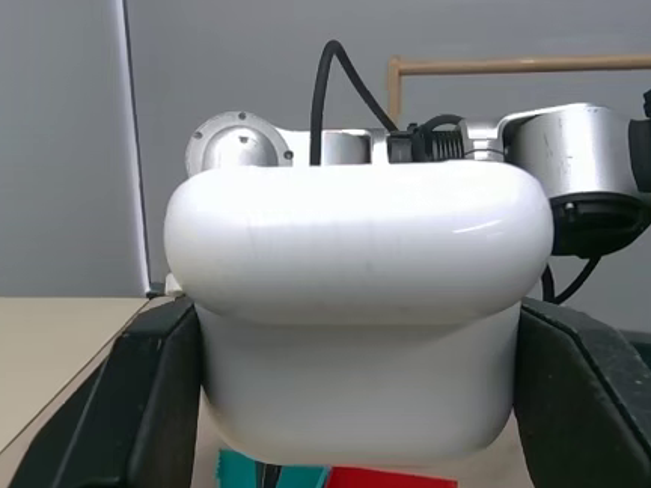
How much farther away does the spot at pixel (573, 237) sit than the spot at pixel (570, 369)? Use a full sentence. Along the optical axis, the spot at pixel (573, 237) lies beyond the spot at pixel (570, 369) by 0.256 m.
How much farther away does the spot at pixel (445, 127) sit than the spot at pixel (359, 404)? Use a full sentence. Along the optical axis, the spot at pixel (445, 127) lies beyond the spot at pixel (359, 404) by 0.264 m.
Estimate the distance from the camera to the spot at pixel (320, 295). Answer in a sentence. The distance from the camera to the spot at pixel (320, 295) comes out to 0.078 m.
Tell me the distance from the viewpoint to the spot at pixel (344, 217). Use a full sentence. Measured from the camera, the spot at pixel (344, 217) is 0.077 m away.
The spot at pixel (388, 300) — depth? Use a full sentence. From the lens, the spot at pixel (388, 300) is about 0.078 m away.
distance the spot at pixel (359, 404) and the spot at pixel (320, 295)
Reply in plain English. Straight-line distance, the spot at pixel (359, 404) to the spot at pixel (320, 295): 0.022 m.
